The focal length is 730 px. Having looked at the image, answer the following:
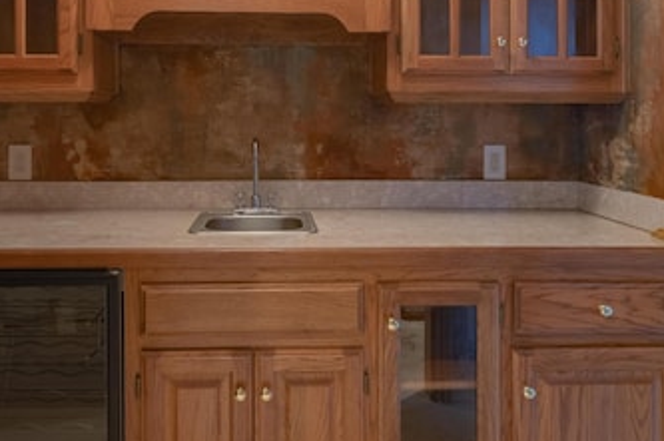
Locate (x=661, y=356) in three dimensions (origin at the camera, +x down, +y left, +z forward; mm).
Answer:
(328, -808, 1961)

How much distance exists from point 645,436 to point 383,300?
0.74 m

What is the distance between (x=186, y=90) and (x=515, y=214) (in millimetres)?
1174

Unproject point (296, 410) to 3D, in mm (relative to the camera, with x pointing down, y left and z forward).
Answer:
(462, 94, 1859)

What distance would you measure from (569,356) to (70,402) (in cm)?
124

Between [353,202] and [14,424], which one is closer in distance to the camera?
[14,424]

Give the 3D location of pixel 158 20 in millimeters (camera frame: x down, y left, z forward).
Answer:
(-659, 574, 2322)

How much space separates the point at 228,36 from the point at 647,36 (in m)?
1.27

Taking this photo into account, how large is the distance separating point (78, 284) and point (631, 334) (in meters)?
1.37

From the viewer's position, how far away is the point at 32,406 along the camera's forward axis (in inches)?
71.0

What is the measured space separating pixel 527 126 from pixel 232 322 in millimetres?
1369

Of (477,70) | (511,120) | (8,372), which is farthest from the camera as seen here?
(511,120)

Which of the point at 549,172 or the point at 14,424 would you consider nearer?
the point at 14,424

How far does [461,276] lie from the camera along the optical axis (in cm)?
188

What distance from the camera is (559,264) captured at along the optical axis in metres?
1.90

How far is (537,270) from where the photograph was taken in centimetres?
190

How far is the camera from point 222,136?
2.48 m

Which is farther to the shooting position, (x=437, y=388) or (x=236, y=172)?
(x=236, y=172)

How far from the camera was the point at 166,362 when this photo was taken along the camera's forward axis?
1796 millimetres

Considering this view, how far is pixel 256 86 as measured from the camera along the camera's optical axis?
8.11 feet

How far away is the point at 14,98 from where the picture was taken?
81.7 inches

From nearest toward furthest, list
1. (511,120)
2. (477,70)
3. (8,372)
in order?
1. (8,372)
2. (477,70)
3. (511,120)

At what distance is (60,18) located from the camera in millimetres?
2008
